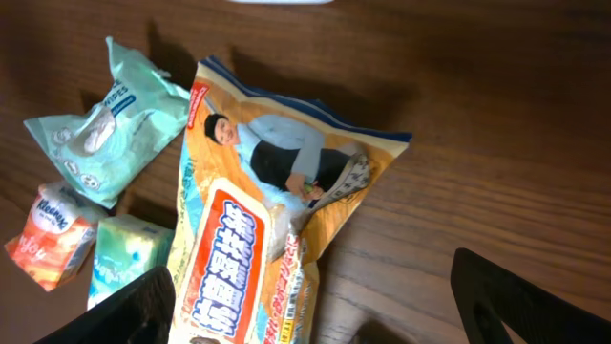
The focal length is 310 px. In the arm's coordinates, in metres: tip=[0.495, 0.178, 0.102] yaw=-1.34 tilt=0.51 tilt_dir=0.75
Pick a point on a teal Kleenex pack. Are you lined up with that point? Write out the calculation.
Teal Kleenex pack: at (135, 242)
Where the gripper would land: (348, 227)
Gap right in the image ~ -0.141 m
Gap up in the image ~ -0.013 m
Image right, in the arm's axes = (cos(yaw), sin(yaw)) = (cos(-1.34), sin(-1.34)) = (0.229, -0.973)
Image up, in the arm's axes = (-sin(yaw), cos(yaw)) = (0.973, 0.229)
Move = gap right * image right + gap up * image up = -0.141 * (0.229, -0.973) + (-0.013) * (0.973, 0.229) = (-0.045, 0.134) m
New position = tip + move = (0.495, 0.178) + (-0.045, 0.134) = (0.450, 0.312) m
Length of the move = sqrt((-0.045)**2 + 0.134**2) = 0.141 m
Lined up (within 0.02 m)? 0.141 >= 0.02, so no
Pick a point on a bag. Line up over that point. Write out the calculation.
Bag: at (48, 249)
Where the gripper would land: (348, 227)
Gap right in the image ~ -0.220 m
Gap up in the image ~ -0.024 m
Image right, in the arm's axes = (cos(yaw), sin(yaw)) = (cos(-1.34), sin(-1.34)) = (0.229, -0.973)
Image up, in the arm's axes = (-sin(yaw), cos(yaw)) = (0.973, 0.229)
Move = gap right * image right + gap up * image up = -0.220 * (0.229, -0.973) + (-0.024) * (0.973, 0.229) = (-0.074, 0.209) m
New position = tip + move = (0.495, 0.178) + (-0.074, 0.209) = (0.421, 0.387) m
Length of the move = sqrt((-0.074)**2 + 0.209**2) = 0.222 m
Lined up to begin with (within 0.02 m)? 0.222 >= 0.02, so no
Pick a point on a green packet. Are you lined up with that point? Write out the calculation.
Green packet: at (100, 144)
Where the gripper would land: (348, 227)
Gap right in the image ~ -0.158 m
Gap up in the image ~ 0.053 m
Image right, in the arm's axes = (cos(yaw), sin(yaw)) = (cos(-1.34), sin(-1.34)) = (0.229, -0.973)
Image up, in the arm's axes = (-sin(yaw), cos(yaw)) = (0.973, 0.229)
Move = gap right * image right + gap up * image up = -0.158 * (0.229, -0.973) + 0.053 * (0.973, 0.229) = (0.015, 0.166) m
New position = tip + move = (0.495, 0.178) + (0.015, 0.166) = (0.510, 0.344) m
Length of the move = sqrt(0.015**2 + 0.166**2) = 0.167 m
Lined up (within 0.02 m)? 0.167 >= 0.02, so no
